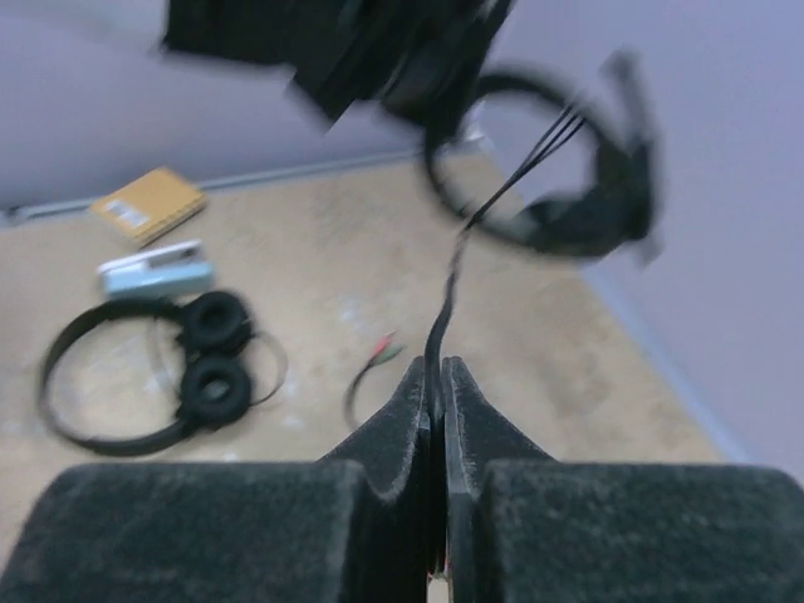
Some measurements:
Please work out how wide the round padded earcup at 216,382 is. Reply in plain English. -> About 0.062 meters.
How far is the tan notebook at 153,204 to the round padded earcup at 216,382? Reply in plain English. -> That's roughly 0.260 meters.
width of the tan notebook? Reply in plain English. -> It measures about 0.102 meters.
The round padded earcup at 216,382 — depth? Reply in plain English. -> Depth: 0.517 meters.
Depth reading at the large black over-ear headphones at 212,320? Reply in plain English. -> Approximately 0.537 meters.
